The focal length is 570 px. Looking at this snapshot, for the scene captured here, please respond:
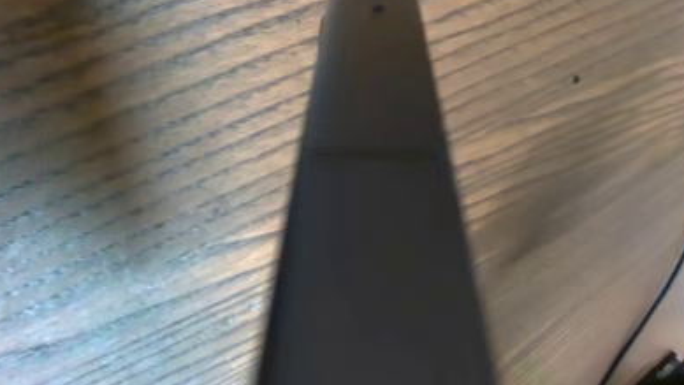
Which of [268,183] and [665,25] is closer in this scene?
[268,183]

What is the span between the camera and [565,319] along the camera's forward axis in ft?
1.208

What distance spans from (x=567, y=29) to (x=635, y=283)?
10.43 inches

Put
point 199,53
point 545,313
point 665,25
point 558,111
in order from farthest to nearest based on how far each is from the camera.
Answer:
point 545,313 > point 665,25 > point 558,111 > point 199,53

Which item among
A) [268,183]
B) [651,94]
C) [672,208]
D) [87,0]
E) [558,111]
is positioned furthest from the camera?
[672,208]

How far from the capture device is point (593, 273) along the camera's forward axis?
0.361 metres

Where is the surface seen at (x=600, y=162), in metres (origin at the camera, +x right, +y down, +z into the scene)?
(0.140, -0.016, 0.300)

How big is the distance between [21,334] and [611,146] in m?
0.276

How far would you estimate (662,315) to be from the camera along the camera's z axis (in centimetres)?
49.6

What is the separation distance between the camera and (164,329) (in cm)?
18.2

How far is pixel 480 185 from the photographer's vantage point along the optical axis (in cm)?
24.4

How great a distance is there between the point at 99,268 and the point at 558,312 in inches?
11.31

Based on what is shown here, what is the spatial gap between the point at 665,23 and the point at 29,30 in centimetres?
27.8

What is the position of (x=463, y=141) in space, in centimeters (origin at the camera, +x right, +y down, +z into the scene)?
(4.8, -2.0, 22.3)

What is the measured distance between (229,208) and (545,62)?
0.143 meters

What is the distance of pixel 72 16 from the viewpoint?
0.411 feet

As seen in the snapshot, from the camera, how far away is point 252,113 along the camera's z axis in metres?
0.162

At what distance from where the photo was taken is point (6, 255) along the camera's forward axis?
0.469ft

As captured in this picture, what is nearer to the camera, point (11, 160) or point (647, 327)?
point (11, 160)

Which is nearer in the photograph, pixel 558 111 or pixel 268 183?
pixel 268 183

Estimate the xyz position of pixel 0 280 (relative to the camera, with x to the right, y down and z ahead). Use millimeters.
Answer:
(-83, 21, 145)

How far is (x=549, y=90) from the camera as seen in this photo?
0.788 ft
